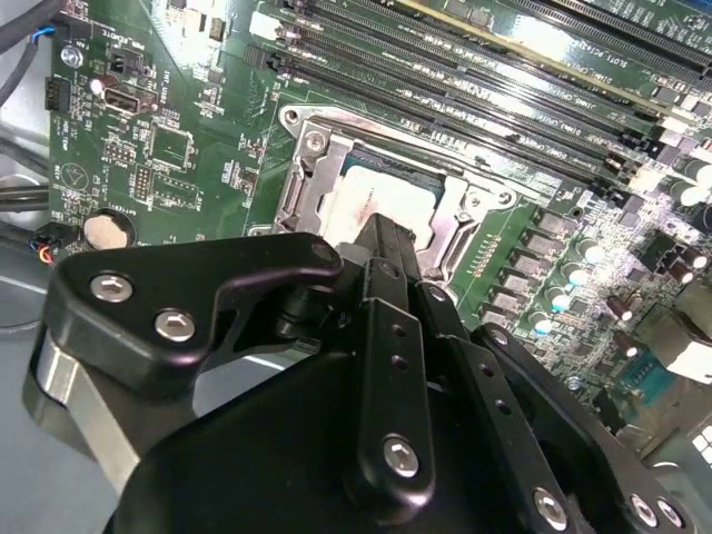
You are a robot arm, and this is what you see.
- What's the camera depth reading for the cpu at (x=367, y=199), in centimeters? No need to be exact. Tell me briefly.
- Maybe 18 centimeters.
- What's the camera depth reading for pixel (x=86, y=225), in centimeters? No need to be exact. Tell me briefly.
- Maybe 20 centimeters.
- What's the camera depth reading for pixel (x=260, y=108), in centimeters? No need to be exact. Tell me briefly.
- Maybe 18 centimeters.
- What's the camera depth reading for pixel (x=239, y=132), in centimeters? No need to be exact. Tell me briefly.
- Maybe 18 centimeters.
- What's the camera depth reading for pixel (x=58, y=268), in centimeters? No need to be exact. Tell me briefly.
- Maybe 7 centimeters.
